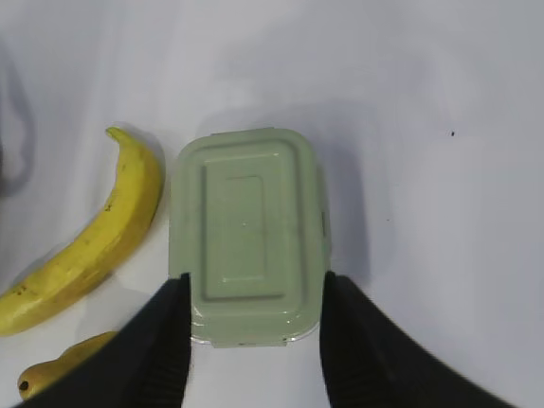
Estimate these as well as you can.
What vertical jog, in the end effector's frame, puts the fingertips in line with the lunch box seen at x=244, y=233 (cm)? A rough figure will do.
down by 7

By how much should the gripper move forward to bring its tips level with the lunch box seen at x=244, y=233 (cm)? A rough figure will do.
17

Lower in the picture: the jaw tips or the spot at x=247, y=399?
the spot at x=247, y=399

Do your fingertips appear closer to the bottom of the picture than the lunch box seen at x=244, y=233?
yes

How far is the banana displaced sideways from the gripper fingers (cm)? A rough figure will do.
left by 12

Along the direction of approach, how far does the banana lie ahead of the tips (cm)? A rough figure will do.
20

